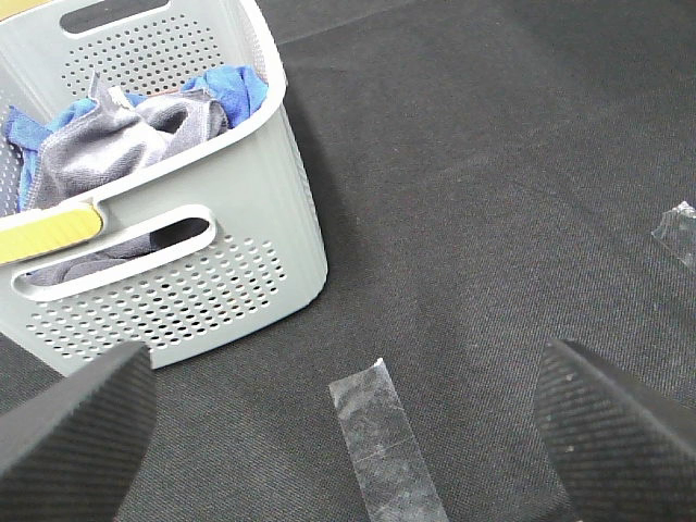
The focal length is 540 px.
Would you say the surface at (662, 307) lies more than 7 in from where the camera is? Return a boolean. True
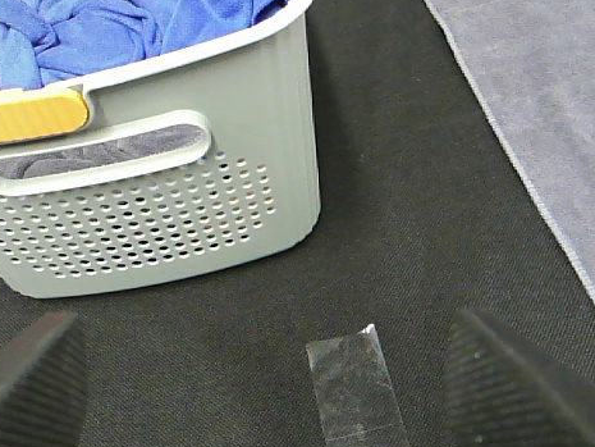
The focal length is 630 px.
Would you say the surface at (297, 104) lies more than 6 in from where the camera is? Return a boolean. True
